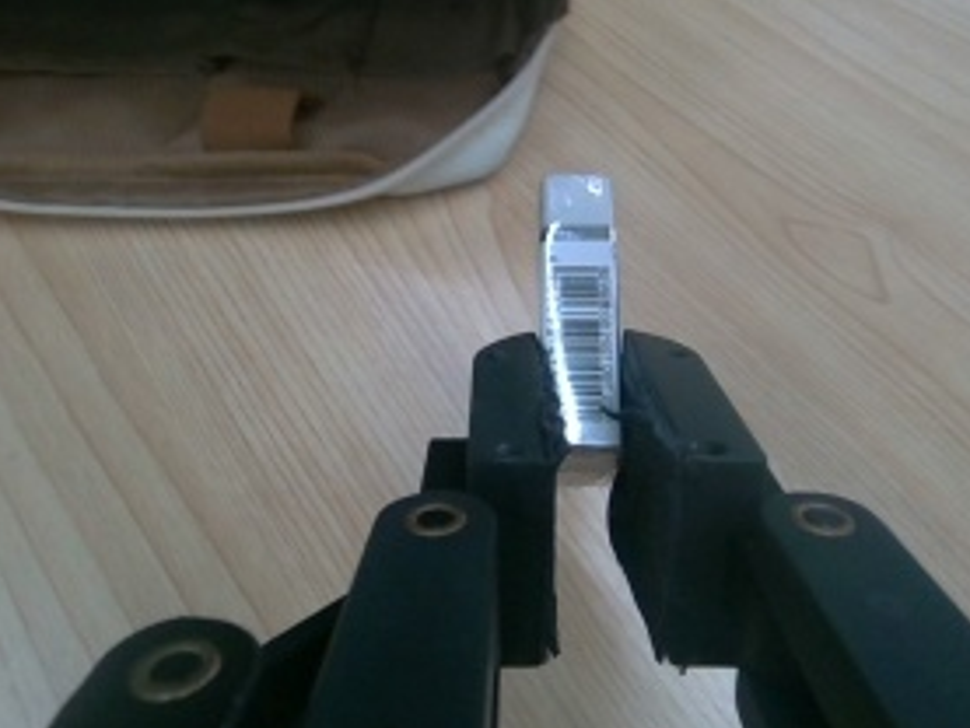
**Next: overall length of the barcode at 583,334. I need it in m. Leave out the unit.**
0.019

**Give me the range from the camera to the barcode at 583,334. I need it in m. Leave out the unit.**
0.096

